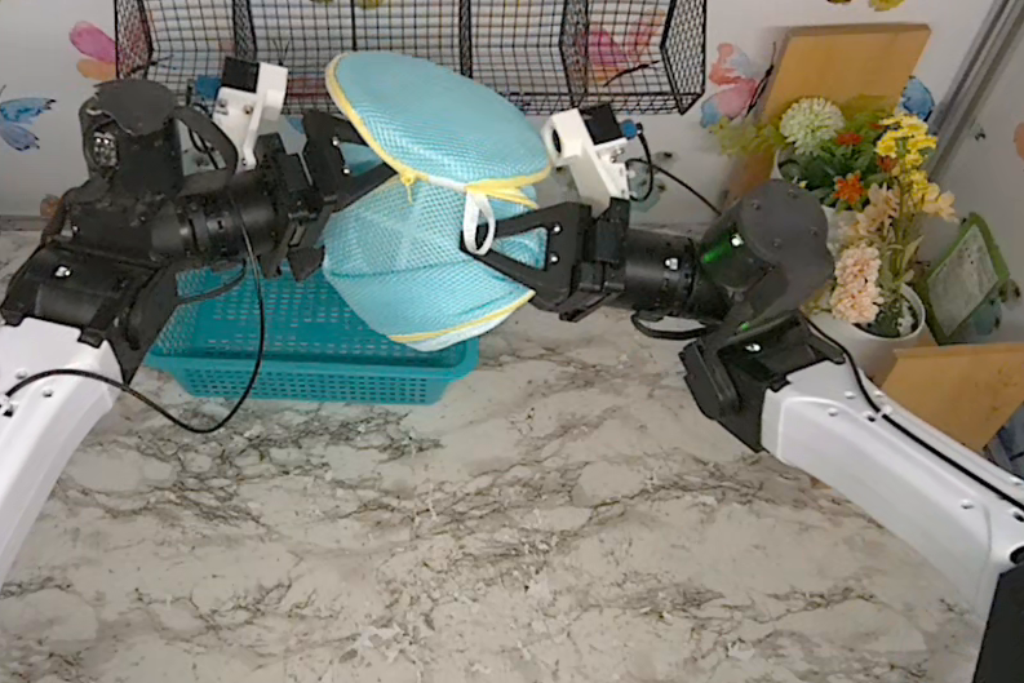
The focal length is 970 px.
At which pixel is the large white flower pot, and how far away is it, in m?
(841, 140), 0.998 m
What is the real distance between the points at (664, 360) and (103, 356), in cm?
73.7
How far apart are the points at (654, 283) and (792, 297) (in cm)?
9.6
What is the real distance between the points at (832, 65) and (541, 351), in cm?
43.2
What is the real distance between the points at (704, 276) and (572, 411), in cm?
45.1
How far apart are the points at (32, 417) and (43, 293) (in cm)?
8.4
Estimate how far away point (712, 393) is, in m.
0.641
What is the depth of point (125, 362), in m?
0.560
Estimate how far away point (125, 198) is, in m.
0.575
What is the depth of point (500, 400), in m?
1.071
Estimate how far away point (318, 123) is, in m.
0.621
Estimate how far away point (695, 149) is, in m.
1.162
